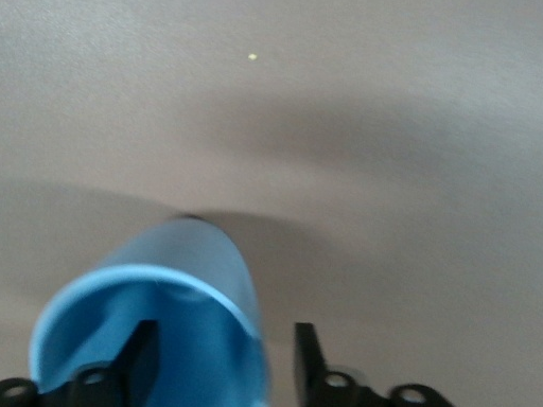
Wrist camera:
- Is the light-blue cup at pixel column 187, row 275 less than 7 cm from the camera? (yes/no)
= no
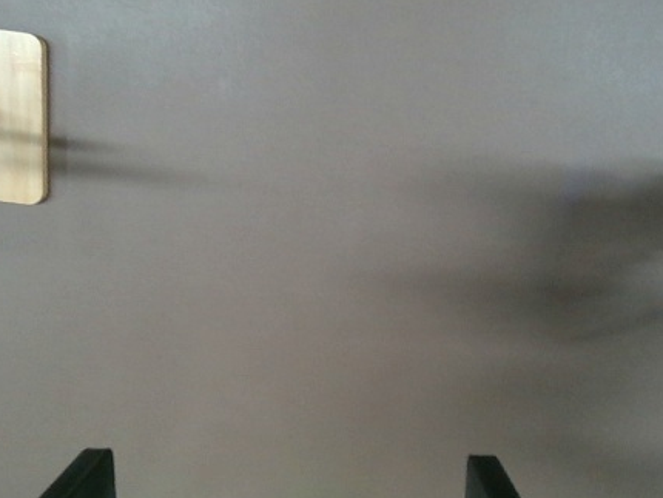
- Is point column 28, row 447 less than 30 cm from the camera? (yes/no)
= no
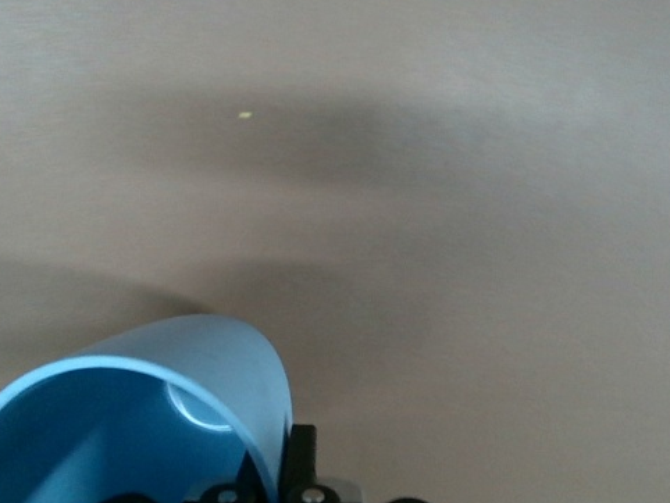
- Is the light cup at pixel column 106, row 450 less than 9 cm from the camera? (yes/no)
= no
